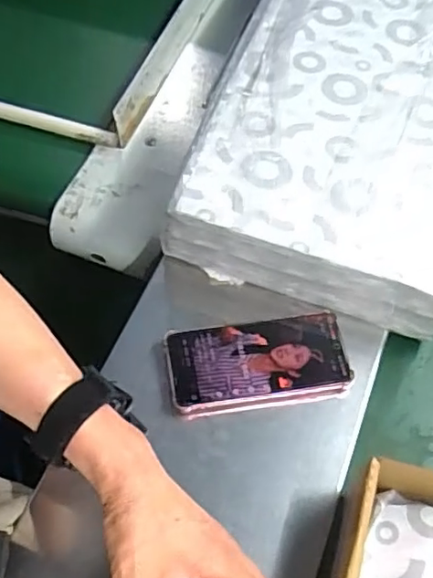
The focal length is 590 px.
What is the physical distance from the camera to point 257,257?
0.56m

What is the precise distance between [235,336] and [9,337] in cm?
24.4

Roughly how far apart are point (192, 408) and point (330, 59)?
0.42 metres

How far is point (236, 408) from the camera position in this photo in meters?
0.52

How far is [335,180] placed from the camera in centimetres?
57.2

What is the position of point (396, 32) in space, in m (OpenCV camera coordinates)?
(0.212, -0.296, 0.722)

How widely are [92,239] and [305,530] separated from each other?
0.43 m

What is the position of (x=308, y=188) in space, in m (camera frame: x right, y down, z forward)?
(0.088, -0.092, 0.571)

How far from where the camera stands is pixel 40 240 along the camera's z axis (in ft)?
2.52

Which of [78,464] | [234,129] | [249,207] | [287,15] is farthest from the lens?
[287,15]

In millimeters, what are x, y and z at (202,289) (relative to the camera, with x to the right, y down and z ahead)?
(-14, 4, 620)

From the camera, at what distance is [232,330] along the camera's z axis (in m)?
0.55

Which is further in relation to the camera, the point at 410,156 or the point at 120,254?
the point at 120,254

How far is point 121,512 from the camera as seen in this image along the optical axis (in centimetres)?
32.5

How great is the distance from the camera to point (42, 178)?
78.2 cm

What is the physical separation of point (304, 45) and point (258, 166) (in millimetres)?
197

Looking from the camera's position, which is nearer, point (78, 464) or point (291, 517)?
point (78, 464)

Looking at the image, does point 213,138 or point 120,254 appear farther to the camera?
point 120,254

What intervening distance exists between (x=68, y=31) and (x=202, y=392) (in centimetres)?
67.2

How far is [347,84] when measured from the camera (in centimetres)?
65.5

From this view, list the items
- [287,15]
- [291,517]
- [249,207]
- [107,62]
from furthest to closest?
1. [107,62]
2. [287,15]
3. [249,207]
4. [291,517]

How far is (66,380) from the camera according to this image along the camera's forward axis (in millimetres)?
347

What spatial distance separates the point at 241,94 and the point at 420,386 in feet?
1.15
